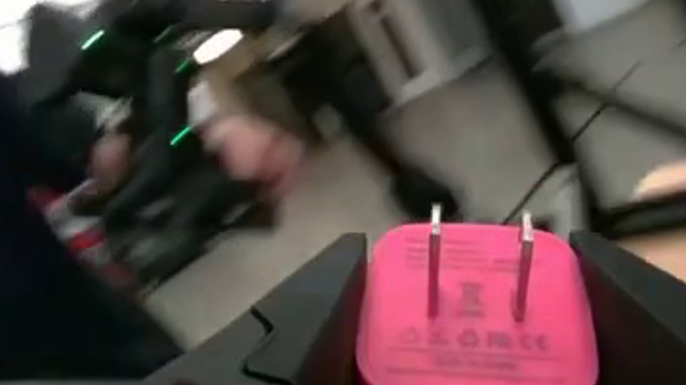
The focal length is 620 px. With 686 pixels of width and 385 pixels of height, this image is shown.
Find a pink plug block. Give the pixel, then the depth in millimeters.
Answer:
[467,332], 89 millimeters

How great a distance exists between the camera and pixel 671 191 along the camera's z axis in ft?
2.437

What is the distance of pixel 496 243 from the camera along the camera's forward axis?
0.100m

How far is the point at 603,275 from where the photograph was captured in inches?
3.33

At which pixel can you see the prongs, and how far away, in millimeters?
[523,269], 89 millimeters

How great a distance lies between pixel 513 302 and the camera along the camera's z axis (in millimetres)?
92

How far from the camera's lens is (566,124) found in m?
0.676

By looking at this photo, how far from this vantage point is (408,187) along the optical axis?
2.797 ft

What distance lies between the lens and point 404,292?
9.5 centimetres

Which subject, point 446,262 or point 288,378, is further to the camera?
point 446,262

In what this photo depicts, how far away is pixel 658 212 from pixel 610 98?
16.7 centimetres

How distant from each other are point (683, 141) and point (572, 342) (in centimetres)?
61.4

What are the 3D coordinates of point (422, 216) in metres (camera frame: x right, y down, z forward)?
(0.112, 0.032, 0.857)

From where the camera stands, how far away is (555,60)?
658 millimetres

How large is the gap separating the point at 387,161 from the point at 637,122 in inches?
13.40

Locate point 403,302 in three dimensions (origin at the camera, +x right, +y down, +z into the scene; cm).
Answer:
(0.9, 1.6, 9.4)
